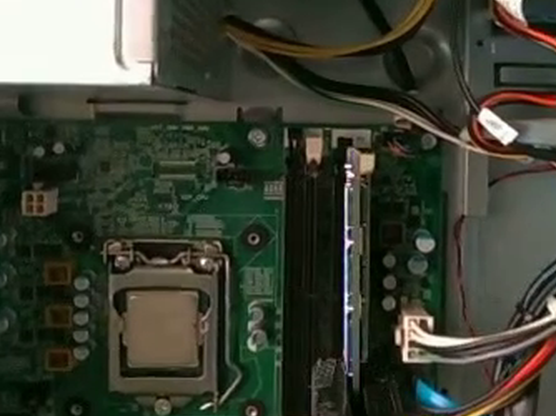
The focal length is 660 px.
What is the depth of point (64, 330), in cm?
28.0
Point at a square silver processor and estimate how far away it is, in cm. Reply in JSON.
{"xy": [160, 328], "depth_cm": 27.6}
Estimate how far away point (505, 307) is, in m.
0.300
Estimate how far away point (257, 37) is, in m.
0.263
